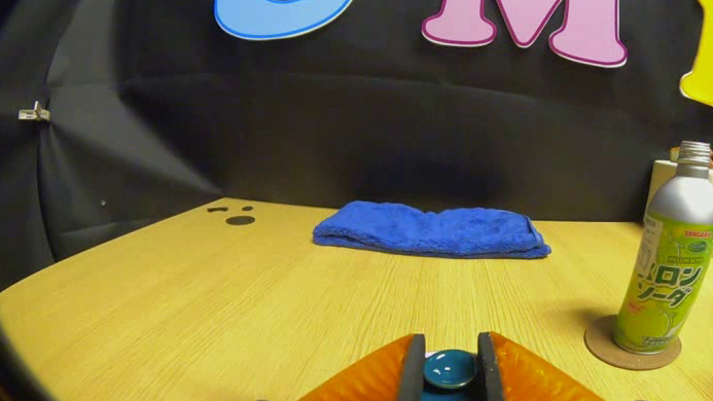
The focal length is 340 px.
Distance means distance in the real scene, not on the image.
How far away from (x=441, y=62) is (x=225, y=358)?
550 mm

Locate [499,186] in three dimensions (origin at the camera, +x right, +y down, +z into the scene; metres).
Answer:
(0.261, -0.029, 0.573)

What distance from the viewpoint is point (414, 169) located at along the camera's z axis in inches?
23.64

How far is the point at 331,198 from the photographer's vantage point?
677 millimetres

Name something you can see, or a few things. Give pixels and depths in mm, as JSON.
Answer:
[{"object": "round cork coaster", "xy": [629, 361], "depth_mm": 157}, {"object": "dark teal teacup lid", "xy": [452, 370], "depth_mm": 112}, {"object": "folded blue towel", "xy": [433, 231], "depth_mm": 494}, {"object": "wooden table", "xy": [207, 304], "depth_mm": 301}]

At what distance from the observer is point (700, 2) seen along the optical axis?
10.55 inches

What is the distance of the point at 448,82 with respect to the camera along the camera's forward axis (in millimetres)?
518

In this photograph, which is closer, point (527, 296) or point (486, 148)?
point (527, 296)

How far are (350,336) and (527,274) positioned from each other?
0.241 m

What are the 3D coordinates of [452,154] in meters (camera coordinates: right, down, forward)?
(0.168, -0.093, 0.570)

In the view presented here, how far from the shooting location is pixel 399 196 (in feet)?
2.076

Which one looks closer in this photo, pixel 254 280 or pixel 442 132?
pixel 254 280

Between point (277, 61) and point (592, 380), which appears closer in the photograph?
point (592, 380)

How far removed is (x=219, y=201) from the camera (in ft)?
2.466

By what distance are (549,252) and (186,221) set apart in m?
0.636

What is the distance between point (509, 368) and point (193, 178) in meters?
0.782

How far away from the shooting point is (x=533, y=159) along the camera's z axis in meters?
0.536

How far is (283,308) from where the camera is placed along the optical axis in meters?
0.307
